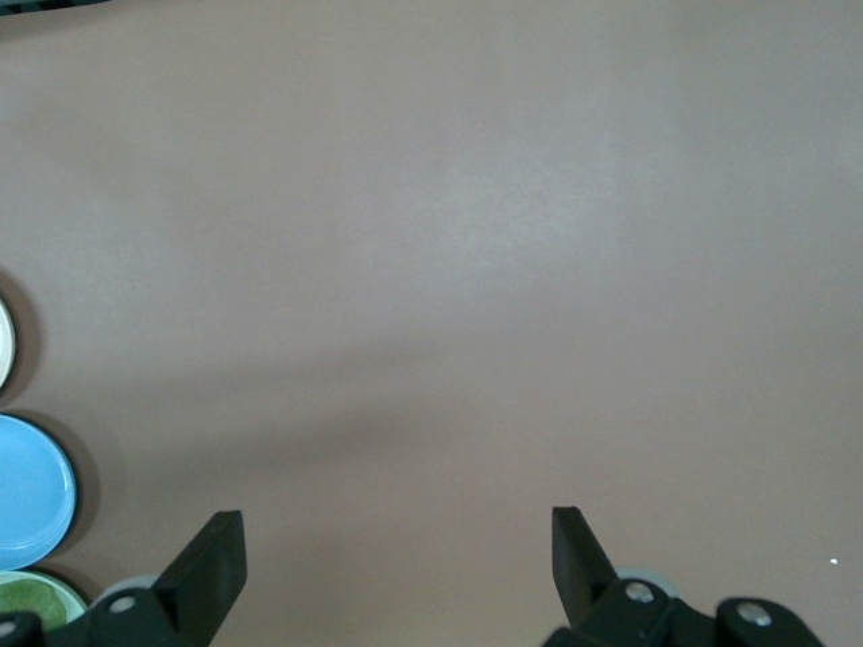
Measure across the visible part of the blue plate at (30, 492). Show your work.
Physical size ≈ 16.6 cm
Edge pixels: (39, 429), (39, 561)
Apparent size = 561 - 429 = 132 px
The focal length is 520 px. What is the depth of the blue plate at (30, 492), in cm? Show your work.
Distance from the camera = focal length × physical size / apparent size = 520 × 16.6 / 132 = 65.4 cm
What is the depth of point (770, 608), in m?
0.095
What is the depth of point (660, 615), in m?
0.097
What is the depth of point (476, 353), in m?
0.634
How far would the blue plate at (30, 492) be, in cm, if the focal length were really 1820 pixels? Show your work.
Distance from the camera = focal length × physical size / apparent size = 1820 × 16.6 / 132 = 228.9 cm
